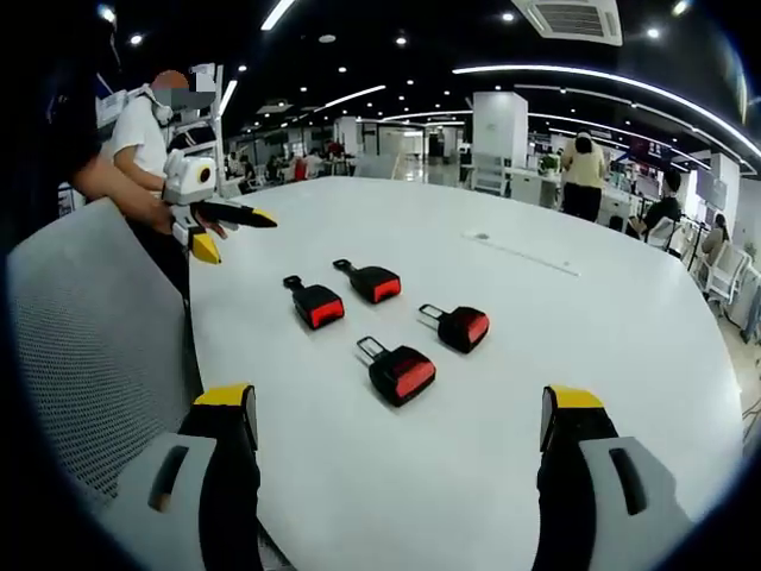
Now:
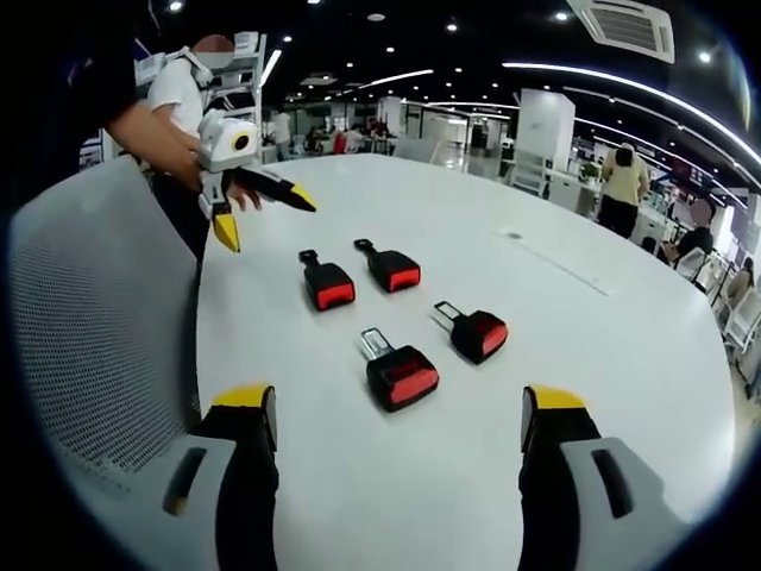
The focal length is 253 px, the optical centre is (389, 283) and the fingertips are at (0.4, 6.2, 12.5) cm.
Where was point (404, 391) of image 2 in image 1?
[407, 385]
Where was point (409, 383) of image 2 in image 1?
[410, 377]
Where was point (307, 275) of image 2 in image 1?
[296, 299]
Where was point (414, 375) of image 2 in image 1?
[413, 369]
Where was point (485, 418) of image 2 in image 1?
[483, 399]
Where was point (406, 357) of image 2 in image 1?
[403, 356]
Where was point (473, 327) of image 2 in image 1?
[457, 322]
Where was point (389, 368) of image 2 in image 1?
[390, 367]
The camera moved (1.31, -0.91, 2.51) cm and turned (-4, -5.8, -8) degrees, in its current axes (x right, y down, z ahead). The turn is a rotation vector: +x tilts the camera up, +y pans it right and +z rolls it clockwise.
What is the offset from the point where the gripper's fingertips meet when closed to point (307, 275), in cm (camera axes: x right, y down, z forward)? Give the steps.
In image 1: (296, 299)
Lens distortion: too large to triangulate
Depth by eye ≈ 31.7 cm
Right of the camera ≈ -10.7 cm
Down from the camera ≈ -1.1 cm
Offset = (right, down, depth) - fingertips = (-10.7, -1.1, 31.7) - (0.4, 6.2, 12.5) = (-11.1, -7.3, 19.2) cm
Between the fingers? no
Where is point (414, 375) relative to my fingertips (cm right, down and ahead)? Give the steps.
In image 1: (413, 369)
Lens distortion: small
Without the rotation = (413, 369) rotated by (4, 5.8, 8) degrees = (427, 355)
Parallax in y = 355 - 375 = -20 px
Pixels from centre = 355 - 283 = 72 px
Depth = (focal length · move down - pixels from centre · move ahead) / parallax = (253 · (-0.91) - 72 · 2.51) / (-20) = (-230.23 - 180.72) / (-20) = -410.95 / (-20) = 20.5 cm
Right of the camera ≈ 2.1 cm
Down from the camera ≈ 7.8 cm
Offset = (right, down, depth) - fingertips = (2.1, 7.8, 20.5) - (0.4, 6.2, 12.5) = (1.7, 1.6, 8.0) cm
Between the fingers? no
